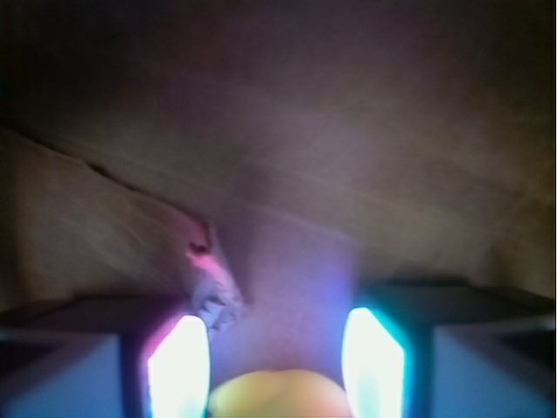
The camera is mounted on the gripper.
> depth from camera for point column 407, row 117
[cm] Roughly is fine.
Point column 407, row 117 appears at a camera distance of 5 centimetres.
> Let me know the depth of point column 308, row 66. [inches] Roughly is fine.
The camera is separated from point column 308, row 66 by 2 inches.
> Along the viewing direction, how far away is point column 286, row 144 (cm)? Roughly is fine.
The estimated depth of point column 286, row 144 from the camera is 5 centimetres.
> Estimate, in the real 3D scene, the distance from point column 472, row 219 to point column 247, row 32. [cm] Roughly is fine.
The distance separating point column 472, row 219 and point column 247, row 32 is roughly 6 centimetres.
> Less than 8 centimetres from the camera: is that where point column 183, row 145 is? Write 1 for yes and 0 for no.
1
